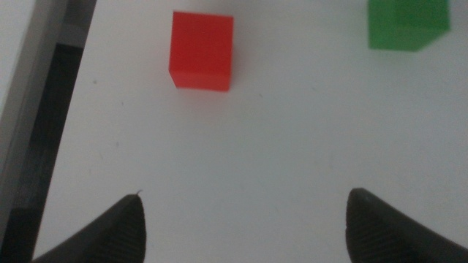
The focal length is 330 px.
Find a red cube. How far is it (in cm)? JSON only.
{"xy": [202, 50], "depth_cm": 27.3}
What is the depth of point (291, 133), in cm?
32.1
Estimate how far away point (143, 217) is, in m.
0.119
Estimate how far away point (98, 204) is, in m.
0.301
